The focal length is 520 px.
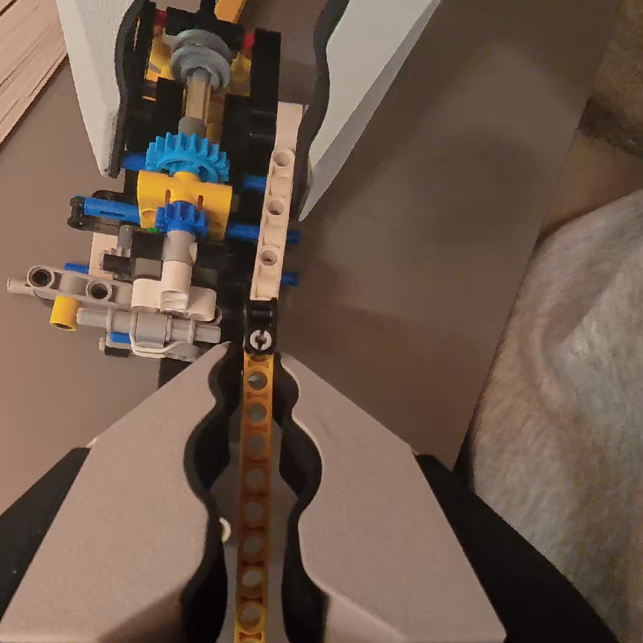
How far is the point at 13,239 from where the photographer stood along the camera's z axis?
171mm

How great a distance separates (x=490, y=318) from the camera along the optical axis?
8.88 inches

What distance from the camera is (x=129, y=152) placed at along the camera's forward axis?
0.15 metres

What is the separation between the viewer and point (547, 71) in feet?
0.89

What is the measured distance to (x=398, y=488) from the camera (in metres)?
0.09

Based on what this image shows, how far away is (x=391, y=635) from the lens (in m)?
0.06

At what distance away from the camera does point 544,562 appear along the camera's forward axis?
0.243ft

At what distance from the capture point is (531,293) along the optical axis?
24.7 centimetres

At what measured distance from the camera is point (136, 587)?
2.47 inches

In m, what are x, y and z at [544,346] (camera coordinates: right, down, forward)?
(0.092, 0.015, 0.232)
